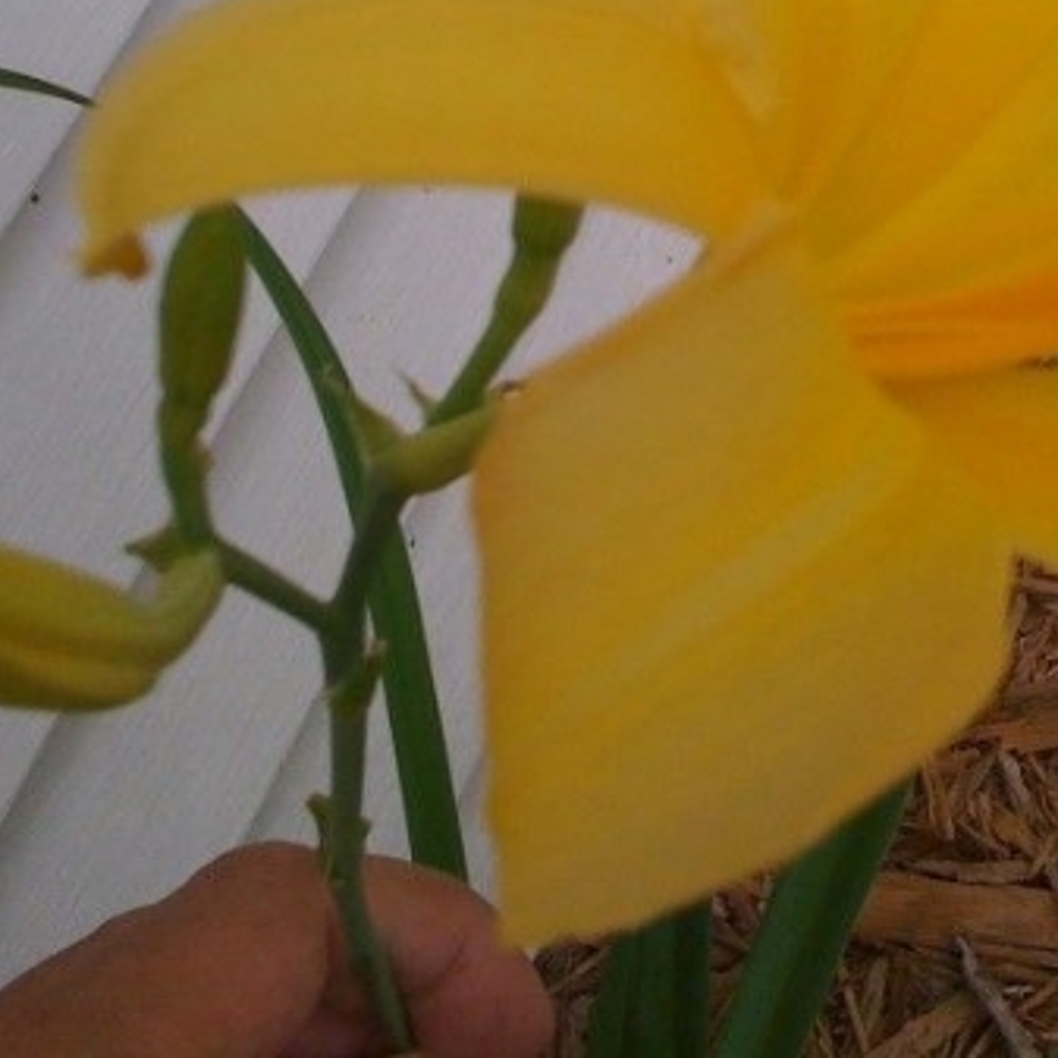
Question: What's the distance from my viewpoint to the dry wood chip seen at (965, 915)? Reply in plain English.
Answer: The camera is separated from the dry wood chip seen at (965, 915) by 449 mm.

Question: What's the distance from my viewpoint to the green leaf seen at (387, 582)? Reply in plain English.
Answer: The camera is separated from the green leaf seen at (387, 582) by 295 mm.

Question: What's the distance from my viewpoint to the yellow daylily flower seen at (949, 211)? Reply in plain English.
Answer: The camera is separated from the yellow daylily flower seen at (949, 211) by 205 mm.

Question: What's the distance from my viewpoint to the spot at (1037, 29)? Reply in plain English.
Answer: The camera is separated from the spot at (1037, 29) by 211 mm.

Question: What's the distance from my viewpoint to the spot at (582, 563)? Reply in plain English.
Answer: The camera is separated from the spot at (582, 563) by 166 mm.

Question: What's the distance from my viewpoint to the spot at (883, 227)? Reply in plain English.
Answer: The camera is separated from the spot at (883, 227) by 203 mm.

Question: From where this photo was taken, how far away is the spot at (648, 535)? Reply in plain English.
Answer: The z-distance from the camera to the spot at (648, 535) is 168 mm.

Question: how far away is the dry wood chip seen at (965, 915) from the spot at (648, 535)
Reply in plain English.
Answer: Measured point to point, the spot at (648, 535) and the dry wood chip seen at (965, 915) are 296 mm apart.

